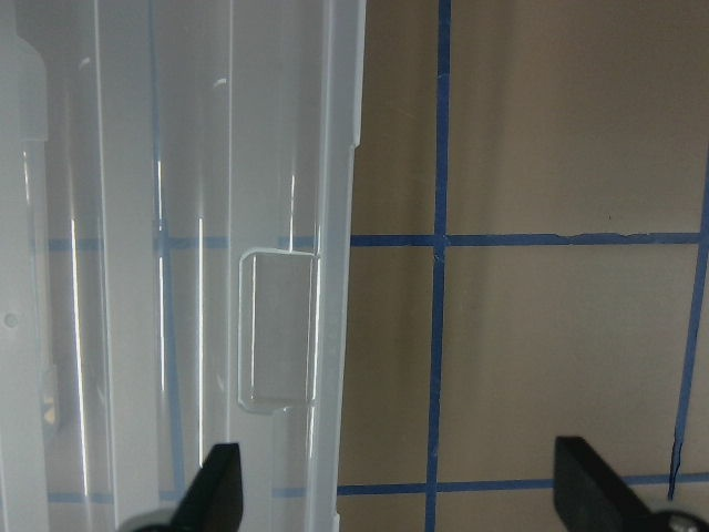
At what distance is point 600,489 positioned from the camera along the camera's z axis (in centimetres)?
11.7

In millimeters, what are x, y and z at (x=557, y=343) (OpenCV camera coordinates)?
(185, 71, 474)

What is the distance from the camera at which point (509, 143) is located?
0.436m

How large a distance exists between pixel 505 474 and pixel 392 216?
275 mm

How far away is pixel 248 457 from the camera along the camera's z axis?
484mm

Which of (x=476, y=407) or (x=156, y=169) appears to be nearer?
(x=156, y=169)

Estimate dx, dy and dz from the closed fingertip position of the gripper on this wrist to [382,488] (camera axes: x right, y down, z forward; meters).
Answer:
(0.013, 0.156, 0.335)

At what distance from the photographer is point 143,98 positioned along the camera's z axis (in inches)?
16.38

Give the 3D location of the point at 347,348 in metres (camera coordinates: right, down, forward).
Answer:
(-0.009, 0.075, 0.468)

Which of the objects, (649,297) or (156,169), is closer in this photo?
(156,169)

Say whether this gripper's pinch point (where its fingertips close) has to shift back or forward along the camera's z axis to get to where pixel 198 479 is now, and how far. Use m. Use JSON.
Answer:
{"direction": "back", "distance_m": 0.036}

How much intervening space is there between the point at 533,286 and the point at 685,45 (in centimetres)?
23.5

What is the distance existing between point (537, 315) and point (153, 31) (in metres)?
0.403

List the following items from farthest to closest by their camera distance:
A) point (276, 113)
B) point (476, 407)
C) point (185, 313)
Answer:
point (476, 407) > point (185, 313) > point (276, 113)

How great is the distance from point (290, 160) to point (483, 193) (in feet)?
0.547

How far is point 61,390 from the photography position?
0.462 meters

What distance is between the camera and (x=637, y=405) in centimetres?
49.0

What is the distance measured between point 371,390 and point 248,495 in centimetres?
15.8

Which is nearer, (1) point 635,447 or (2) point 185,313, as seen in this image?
(2) point 185,313

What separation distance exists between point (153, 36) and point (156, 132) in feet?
0.244

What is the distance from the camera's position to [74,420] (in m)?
0.468

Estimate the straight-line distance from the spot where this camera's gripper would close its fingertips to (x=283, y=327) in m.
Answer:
0.310

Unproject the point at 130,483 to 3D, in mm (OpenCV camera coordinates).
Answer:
(-214, 205, 485)

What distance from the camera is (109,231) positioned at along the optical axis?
1.431 feet

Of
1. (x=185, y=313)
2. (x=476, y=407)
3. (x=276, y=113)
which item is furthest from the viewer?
(x=476, y=407)

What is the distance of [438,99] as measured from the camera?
1.398ft

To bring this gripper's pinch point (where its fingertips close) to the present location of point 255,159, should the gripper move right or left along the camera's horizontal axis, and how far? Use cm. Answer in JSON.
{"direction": "left", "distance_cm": 9.6}
